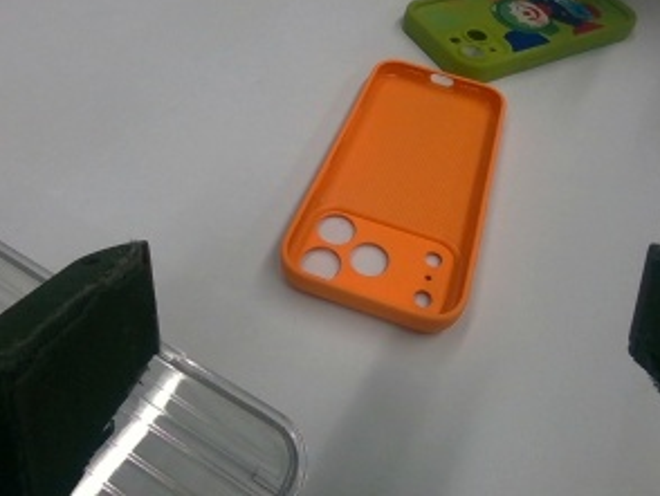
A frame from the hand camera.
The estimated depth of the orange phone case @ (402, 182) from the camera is 23.1 centimetres.
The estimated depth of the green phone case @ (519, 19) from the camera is 31.1 centimetres.
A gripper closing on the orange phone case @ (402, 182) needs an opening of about 7.6 centimetres.
